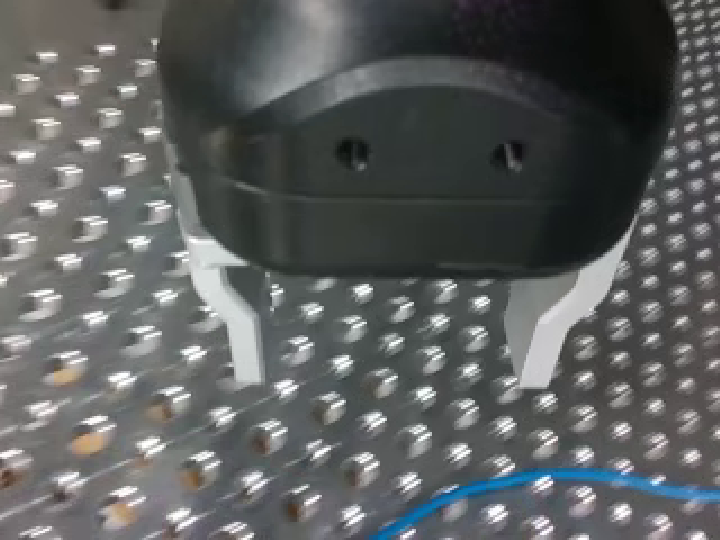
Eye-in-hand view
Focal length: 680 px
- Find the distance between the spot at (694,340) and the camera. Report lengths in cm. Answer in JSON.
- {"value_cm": 25.7}
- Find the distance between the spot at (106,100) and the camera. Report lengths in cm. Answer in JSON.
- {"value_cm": 22.7}
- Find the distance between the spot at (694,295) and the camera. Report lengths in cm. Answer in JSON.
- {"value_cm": 26.9}
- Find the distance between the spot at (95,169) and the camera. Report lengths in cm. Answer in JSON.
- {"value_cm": 21.2}
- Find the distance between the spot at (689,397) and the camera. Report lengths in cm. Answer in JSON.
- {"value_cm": 24.3}
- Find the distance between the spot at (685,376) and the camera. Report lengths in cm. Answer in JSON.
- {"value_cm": 24.7}
